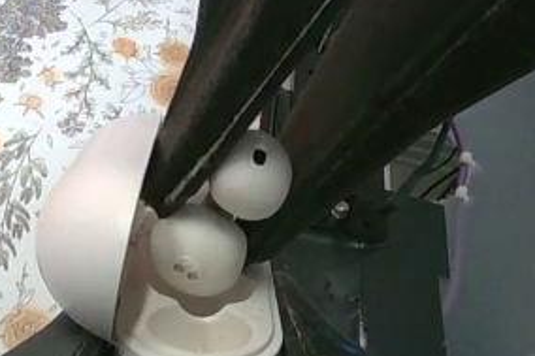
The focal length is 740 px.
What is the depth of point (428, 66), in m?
0.09
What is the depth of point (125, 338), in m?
0.10
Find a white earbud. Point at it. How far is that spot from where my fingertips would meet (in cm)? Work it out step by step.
Where the fingertips would meet: pixel (197, 284), depth ≈ 14.9 cm
White earbud: pixel (249, 183), depth ≈ 10.6 cm
Ahead = object depth − fingertip depth = 10.6 − 14.9 = -4.3 cm
Right of the fingertips ≈ 0.8 cm
Down from the fingertips ≈ -2.0 cm
Distance = √(ahead² + right² + down²) = √((-4.3)² + 0.8² + (-2.0)²) = 4.8 cm
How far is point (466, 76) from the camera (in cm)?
9.1
